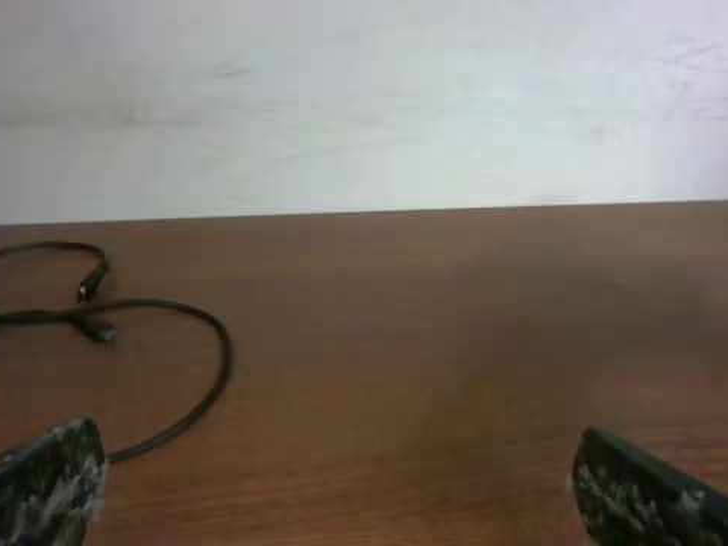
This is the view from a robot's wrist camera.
The picture puts point <340, 179> at a depth of 608 mm.
Point <686, 417> appears at a camera distance of 340 mm.
In this image, the depth of point <260, 502> is roughly 273 mm.
Between point <402, 247> and point <276, 457>, the greater distance from the camera belongs to point <402, 247>.
